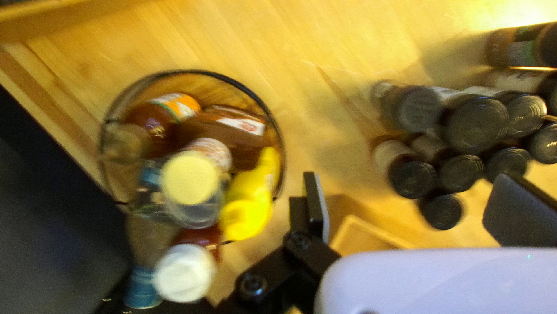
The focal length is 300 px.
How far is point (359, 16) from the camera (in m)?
0.37
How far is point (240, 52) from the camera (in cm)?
39.0
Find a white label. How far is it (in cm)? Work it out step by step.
Location: (246, 124)
Edge pixels: (225, 117), (264, 130)
Span in the image = √((264 − 225)² + (130 − 117)²) = 41 px
Actual span ≈ 4.3 cm
Depth = focal length × actual span / span in the image = 300 × 4.3 / 41 = 31.5 cm
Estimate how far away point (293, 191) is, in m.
0.45
